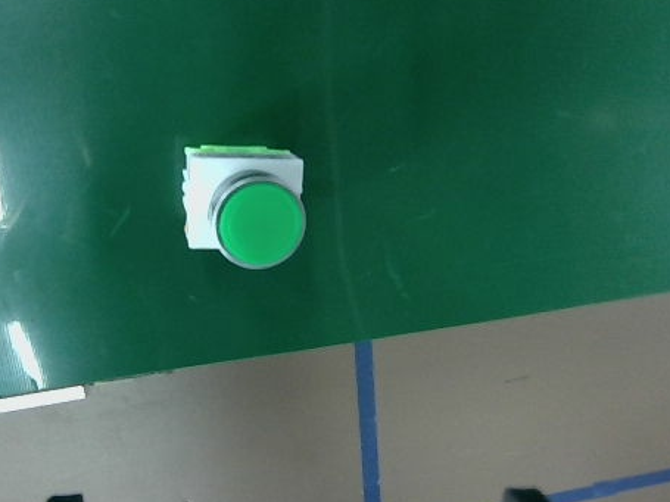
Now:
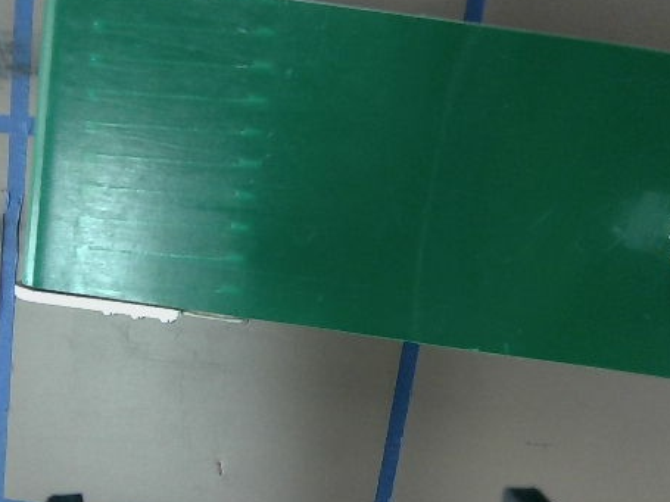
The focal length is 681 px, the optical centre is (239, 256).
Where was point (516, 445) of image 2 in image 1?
[494, 387]
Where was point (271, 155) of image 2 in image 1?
[140, 171]
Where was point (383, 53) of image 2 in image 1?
[243, 8]
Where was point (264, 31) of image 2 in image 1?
[84, 17]
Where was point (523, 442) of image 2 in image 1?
[501, 381]
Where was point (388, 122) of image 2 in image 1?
[271, 93]
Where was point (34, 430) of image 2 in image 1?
out of view
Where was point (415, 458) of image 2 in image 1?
[395, 432]
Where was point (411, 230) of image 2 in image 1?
[333, 214]
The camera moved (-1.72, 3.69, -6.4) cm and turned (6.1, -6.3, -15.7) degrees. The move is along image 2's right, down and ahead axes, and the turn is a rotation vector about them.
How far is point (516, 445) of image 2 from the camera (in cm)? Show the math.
Same point in image 1: (494, 387)
Lens distortion: small
With the camera's turn undone = (494, 387) rotated by (-6.1, 6.3, 15.7) degrees = (533, 552)
Disparity in y = 552 - 445 = 107 px
Pixels from centre = 552 - 256 = 296 px
Depth = (focal length * move down - pixels from centre * move ahead) / disparity = (681 * 3.69 - 296 * (-6.4)) / 107 = (2512.89 - (-1894.4)) / 107 = 4407.29 / 107 = 41.2 cm
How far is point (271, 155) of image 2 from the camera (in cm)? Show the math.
Same point in image 1: (140, 171)
Lens distortion: small
With the camera's turn undone = (140, 171) rotated by (-6.1, 6.3, 15.7) degrees = (232, 230)
Disparity in y = 230 - 155 = 75 px
Pixels from centre = 230 - 256 = -26 px
Depth = (focal length * move down - pixels from centre * move ahead) / disparity = (681 * 3.69 - (-26) * (-6.4)) / 75 = (2512.89 - 166.4) / 75 = 2346.49 / 75 = 31.3 cm
